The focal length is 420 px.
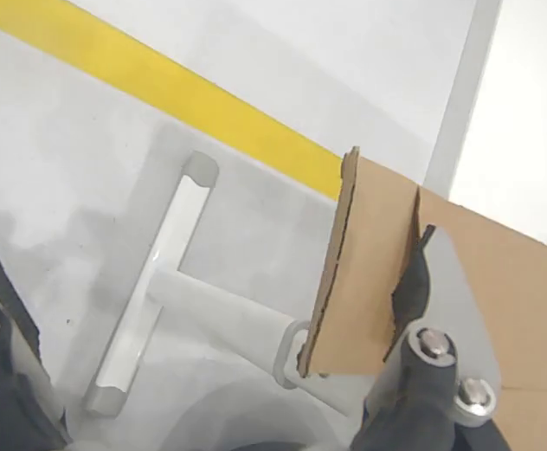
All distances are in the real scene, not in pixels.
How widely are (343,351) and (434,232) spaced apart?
5.0cm

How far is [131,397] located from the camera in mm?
703

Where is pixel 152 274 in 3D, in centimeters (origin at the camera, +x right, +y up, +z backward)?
(-20.9, -8.6, -70.6)

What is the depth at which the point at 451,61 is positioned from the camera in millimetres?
1212

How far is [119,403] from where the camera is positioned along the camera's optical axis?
2.210ft

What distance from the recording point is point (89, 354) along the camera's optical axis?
67.2 centimetres

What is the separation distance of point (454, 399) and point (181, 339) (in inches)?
28.32

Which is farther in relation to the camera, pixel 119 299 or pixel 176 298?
pixel 119 299

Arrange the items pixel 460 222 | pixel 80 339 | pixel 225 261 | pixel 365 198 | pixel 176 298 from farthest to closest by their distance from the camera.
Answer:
pixel 225 261 → pixel 80 339 → pixel 176 298 → pixel 460 222 → pixel 365 198

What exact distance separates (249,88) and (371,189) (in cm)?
74.5

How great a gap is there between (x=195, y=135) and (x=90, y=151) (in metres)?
0.20

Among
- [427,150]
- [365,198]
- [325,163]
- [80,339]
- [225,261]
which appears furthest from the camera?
[427,150]

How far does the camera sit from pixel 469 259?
0.629ft

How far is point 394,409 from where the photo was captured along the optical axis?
0.08 m

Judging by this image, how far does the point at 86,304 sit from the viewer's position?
669mm

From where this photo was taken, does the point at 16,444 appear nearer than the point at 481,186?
Yes

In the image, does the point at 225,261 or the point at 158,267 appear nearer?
the point at 158,267

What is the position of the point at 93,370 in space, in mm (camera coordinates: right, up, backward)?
(-305, -249, -676)

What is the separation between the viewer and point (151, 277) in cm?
70.4

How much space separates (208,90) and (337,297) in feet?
2.36

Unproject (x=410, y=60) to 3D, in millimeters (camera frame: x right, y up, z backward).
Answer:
(357, 432, -1117)

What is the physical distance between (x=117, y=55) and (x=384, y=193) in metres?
0.68

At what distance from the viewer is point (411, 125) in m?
1.12
